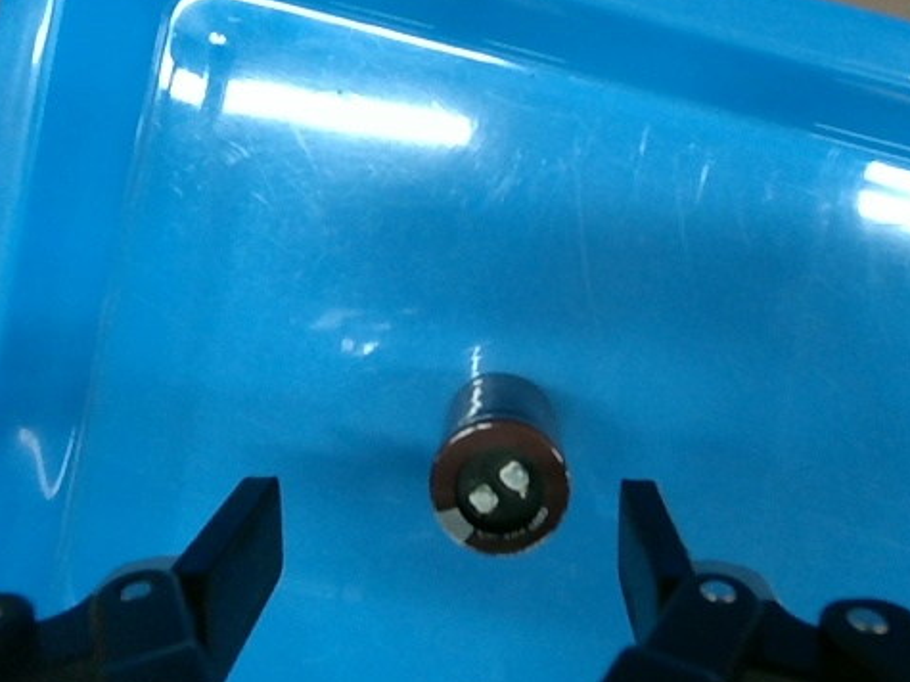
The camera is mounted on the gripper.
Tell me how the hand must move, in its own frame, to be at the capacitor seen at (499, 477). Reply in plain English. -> That's 0.011 m to the right, 0.017 m up and 0.009 m back.
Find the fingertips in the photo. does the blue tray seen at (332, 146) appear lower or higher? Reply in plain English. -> In the photo, the blue tray seen at (332, 146) appears higher than the fingertips.
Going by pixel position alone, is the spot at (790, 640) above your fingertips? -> No.
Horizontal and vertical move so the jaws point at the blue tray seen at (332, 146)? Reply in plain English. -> You'd go 0.032 m to the left and 0.088 m up.
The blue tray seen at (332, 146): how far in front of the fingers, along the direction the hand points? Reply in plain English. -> That'd be 0.035 m.
